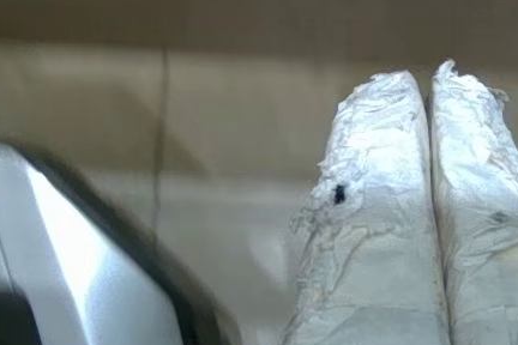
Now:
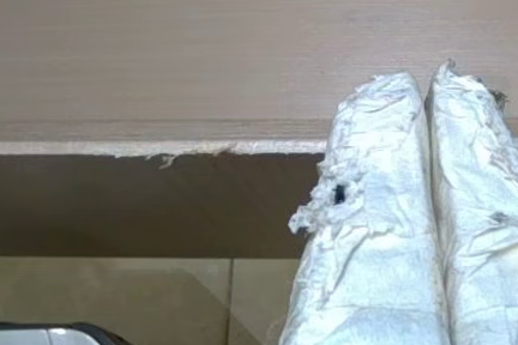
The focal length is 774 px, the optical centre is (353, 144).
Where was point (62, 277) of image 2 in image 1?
out of view
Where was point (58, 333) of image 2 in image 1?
out of view
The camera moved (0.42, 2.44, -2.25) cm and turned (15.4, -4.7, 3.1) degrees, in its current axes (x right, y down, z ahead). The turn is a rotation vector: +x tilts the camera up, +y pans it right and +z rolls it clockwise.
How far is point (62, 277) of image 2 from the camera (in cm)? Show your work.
Same point in image 1: out of view, so can't triangulate
Depth ≈ 77.5 cm
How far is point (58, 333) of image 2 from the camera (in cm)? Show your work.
Same point in image 1: out of view, so can't triangulate
Depth ≈ 50.7 cm
